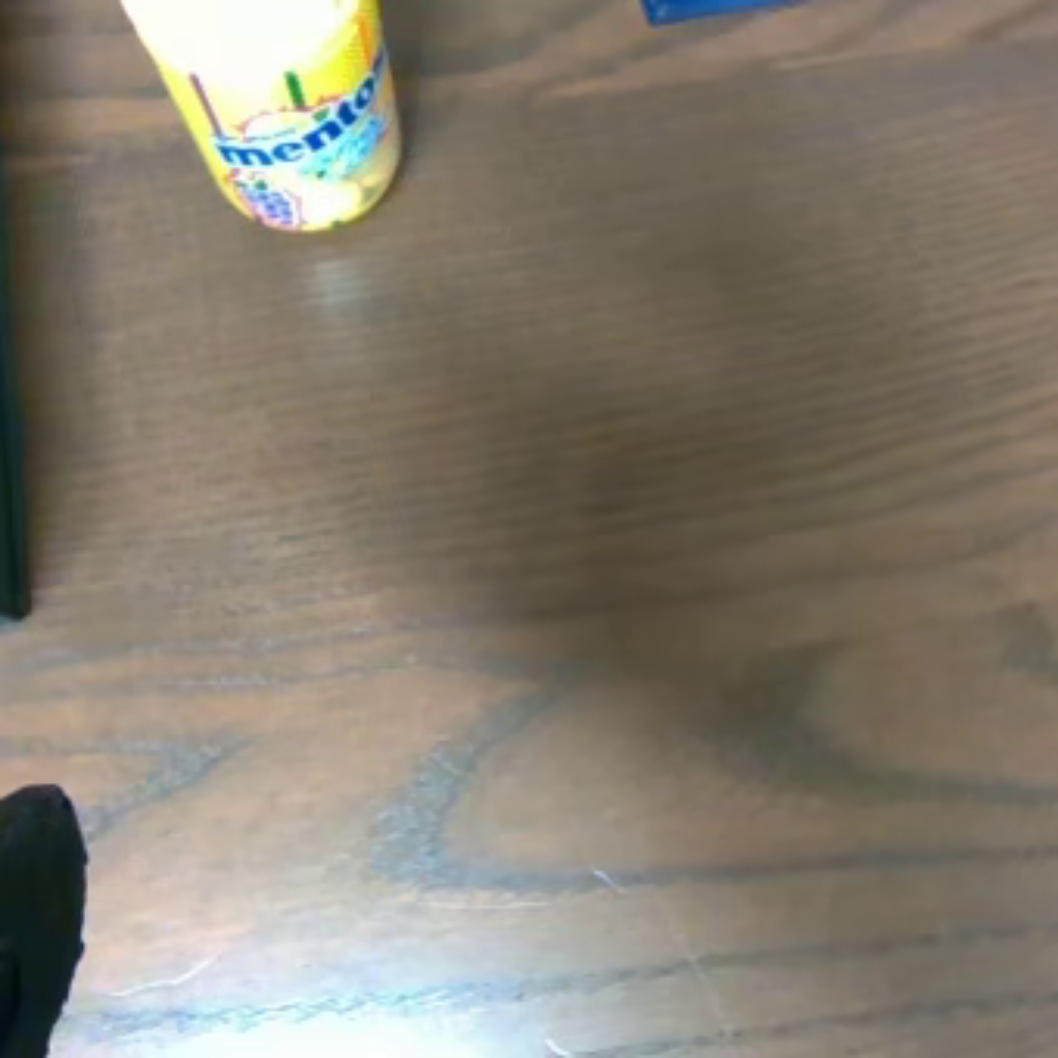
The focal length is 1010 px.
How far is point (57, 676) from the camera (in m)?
0.261
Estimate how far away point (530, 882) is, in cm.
25.0
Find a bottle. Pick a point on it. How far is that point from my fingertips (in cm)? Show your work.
Where the fingertips would meet: pixel (558, 864), depth ≈ 9.5 cm
Bottle: pixel (253, 17), depth ≈ 21.8 cm
Ahead = object depth − fingertip depth = 21.8 − 9.5 = 12.3 cm
Right of the fingertips ≈ -6.6 cm
Down from the fingertips ≈ -13.8 cm
Distance = √(ahead² + right² + down²) = √(12.3² + (-6.6)² + (-13.8)²) = 19.6 cm
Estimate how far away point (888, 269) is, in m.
0.300
